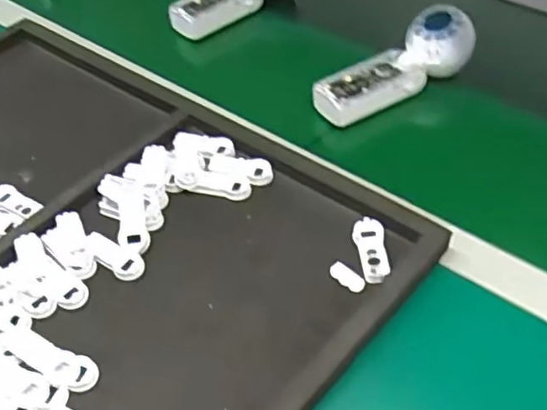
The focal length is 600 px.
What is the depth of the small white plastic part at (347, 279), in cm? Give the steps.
Endpoints: (330, 266), (363, 290)
Real span ≈ 3.1 cm
Apparent span = √((363 − 330)² + (290 − 266)²) = 41 px
Depth = focal length × real span / apparent span = 600 × 3.1 / 41 = 45.4 cm
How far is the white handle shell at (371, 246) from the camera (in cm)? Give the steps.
Endpoints: (365, 216), (377, 284)
Real span ≈ 5.4 cm
Apparent span = √((377 − 365)² + (284 − 216)²) = 69 px
Depth = focal length × real span / apparent span = 600 × 5.4 / 69 = 47.0 cm
